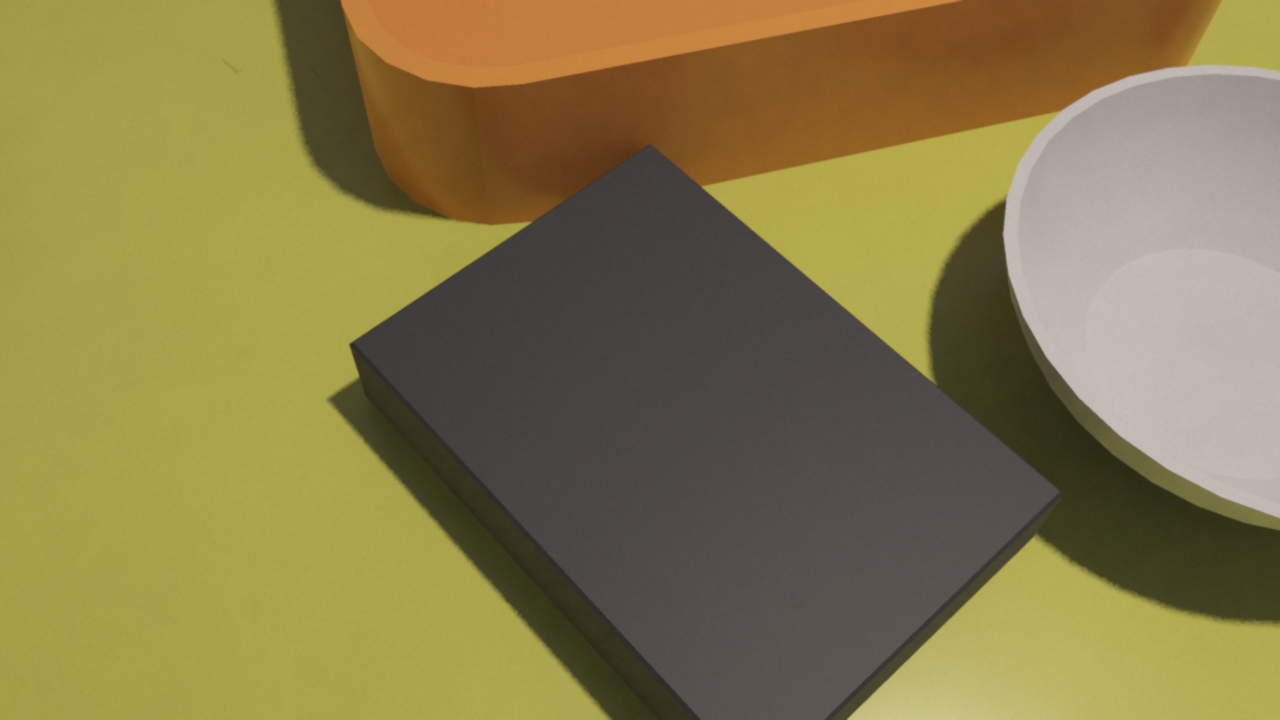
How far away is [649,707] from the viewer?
250 millimetres

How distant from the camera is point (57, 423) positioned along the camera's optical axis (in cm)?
28.4

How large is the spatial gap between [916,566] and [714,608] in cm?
4.1

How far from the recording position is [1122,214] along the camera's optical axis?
1.016ft

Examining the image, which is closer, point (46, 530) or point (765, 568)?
point (765, 568)

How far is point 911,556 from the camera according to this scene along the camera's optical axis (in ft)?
0.807

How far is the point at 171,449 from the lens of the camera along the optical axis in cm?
28.1

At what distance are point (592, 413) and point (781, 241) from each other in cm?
8.4

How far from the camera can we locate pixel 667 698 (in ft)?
0.769

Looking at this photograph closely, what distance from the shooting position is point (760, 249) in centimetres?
28.6

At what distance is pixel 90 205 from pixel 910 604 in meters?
0.226

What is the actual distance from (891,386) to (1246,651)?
0.093 m

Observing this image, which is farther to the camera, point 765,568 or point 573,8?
point 573,8

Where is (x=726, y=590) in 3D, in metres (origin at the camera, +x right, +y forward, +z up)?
(0.017, 0.241, -0.045)

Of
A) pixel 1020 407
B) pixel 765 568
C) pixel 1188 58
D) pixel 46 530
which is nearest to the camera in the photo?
pixel 765 568

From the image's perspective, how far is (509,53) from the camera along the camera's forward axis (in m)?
0.347

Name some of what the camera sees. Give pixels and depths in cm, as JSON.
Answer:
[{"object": "box", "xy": [701, 452], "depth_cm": 25.7}]

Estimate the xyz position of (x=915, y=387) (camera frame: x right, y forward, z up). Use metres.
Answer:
(0.059, 0.267, -0.006)
